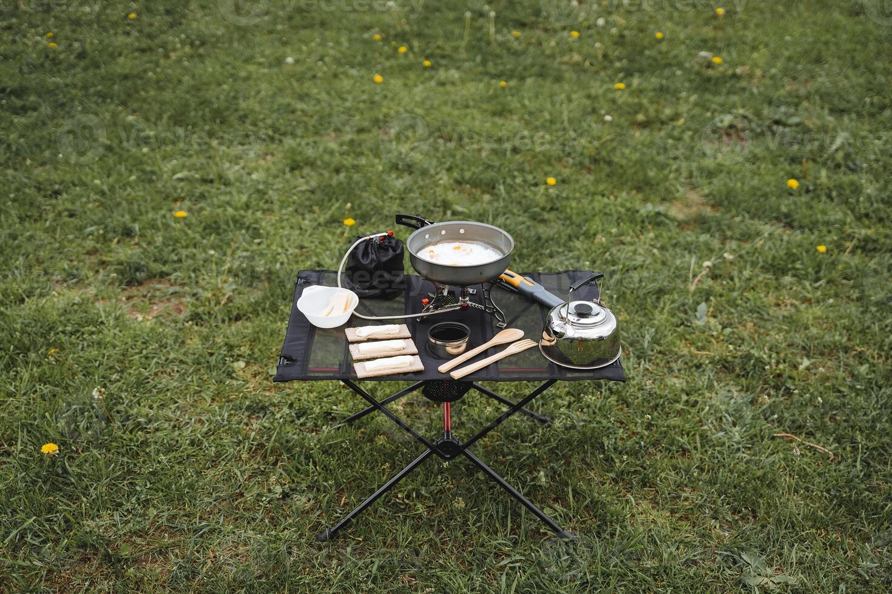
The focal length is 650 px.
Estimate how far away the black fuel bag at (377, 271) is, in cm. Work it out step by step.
Edge pixels: (384, 236), (383, 299)
True size across the view ≈ 26.9 cm
Apparent size = √((384 - 383)² + (299 - 236)²) = 63 px
Depth = focal length × true size / apparent size = 650 × 26.9 / 63 = 277.5 cm
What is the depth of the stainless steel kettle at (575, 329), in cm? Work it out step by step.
Edge pixels: (539, 342), (621, 342)
True size across the view ≈ 29.2 cm
Apparent size = 621 - 539 = 82 px
Depth = focal length × true size / apparent size = 650 × 29.2 / 82 = 231.5 cm
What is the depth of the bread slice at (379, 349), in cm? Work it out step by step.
Edge pixels: (350, 353), (415, 346)
True size across the view ≈ 24.3 cm
Apparent size = √((415 - 350)² + (353 - 346)²) = 65 px
Depth = focal length × true size / apparent size = 650 × 24.3 / 65 = 243.0 cm
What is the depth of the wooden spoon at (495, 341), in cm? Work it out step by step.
Edge pixels: (437, 367), (521, 330)
True size across the view ≈ 34.5 cm
Apparent size = √((521 - 437)² + (367 - 330)²) = 92 px
Depth = focal length × true size / apparent size = 650 × 34.5 / 92 = 243.8 cm
